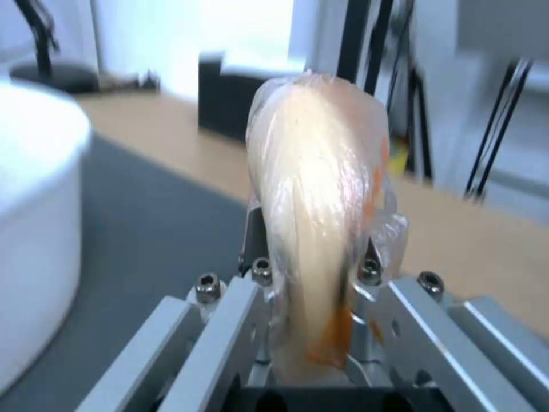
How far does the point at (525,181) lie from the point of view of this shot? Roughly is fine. 85 in
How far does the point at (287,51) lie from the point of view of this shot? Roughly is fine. 21 in
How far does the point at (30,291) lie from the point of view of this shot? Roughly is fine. 6 in
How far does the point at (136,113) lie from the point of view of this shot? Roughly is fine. 21 in
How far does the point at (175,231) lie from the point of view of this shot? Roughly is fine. 11 in
